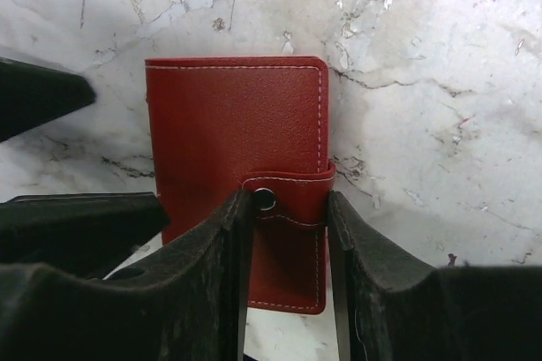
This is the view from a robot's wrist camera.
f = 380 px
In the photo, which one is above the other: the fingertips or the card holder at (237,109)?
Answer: The card holder at (237,109) appears above the fingertips in the photo.
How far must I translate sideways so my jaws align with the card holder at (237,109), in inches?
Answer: I need to move sideways to line up with the card holder at (237,109), and the move is 0.8 inches to the left.
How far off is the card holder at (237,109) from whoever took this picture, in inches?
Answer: The camera depth at the card holder at (237,109) is 5.7 inches.
